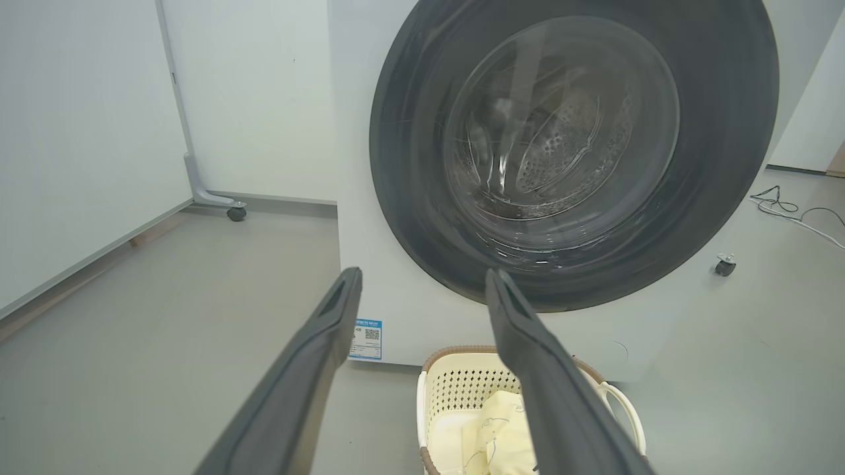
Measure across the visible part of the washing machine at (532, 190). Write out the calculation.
Real size ~ 51.1 cm
Opposite edges: (338, 190), (748, 190)
Size in pixels = 748 - 338 = 410 px
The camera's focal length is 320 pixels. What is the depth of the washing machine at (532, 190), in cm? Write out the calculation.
Distance = focal length * real size / size in pixels = 320 * 51.1 / 410 = 39.9 cm
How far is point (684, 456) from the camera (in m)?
0.510
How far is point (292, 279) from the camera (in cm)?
86.3
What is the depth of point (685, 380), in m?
0.646
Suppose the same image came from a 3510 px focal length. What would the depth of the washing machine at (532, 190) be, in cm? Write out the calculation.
Distance = focal length * real size / size in pixels = 3510 * 51.1 / 410 = 437.5 cm
